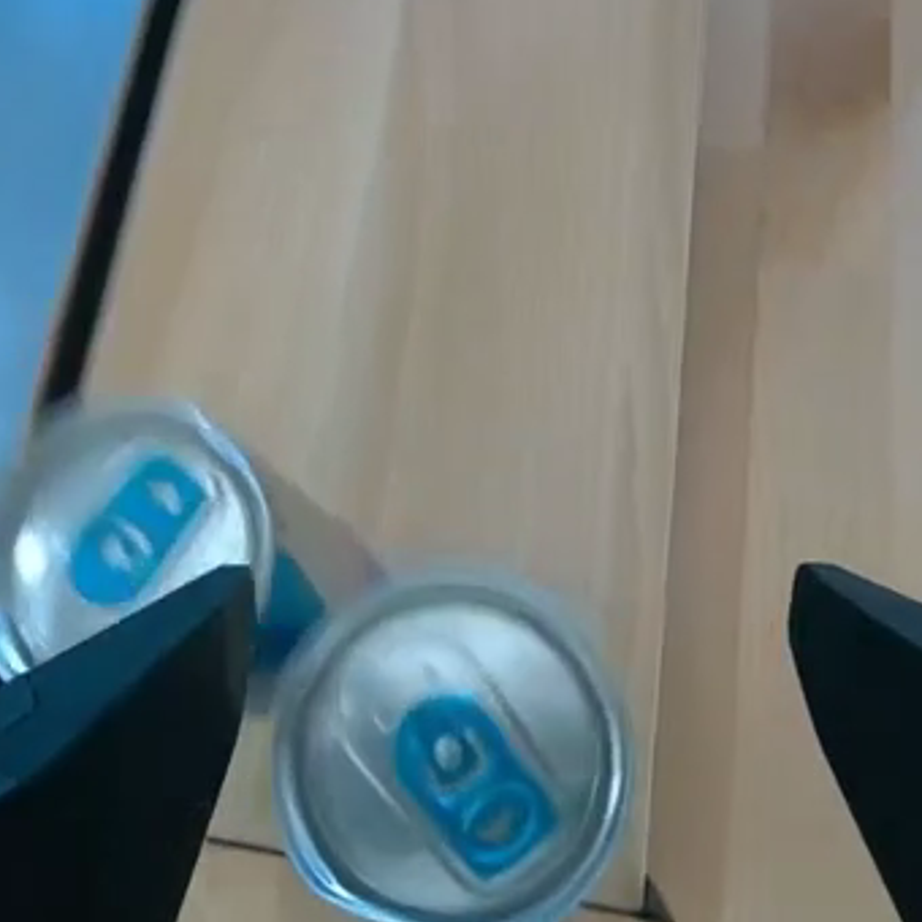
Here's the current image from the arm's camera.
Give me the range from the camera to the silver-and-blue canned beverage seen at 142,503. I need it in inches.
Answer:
5.4 inches
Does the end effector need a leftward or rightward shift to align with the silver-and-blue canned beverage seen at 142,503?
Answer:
left
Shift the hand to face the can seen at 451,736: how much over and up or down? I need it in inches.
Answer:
left by 0.3 inches, down by 0.9 inches
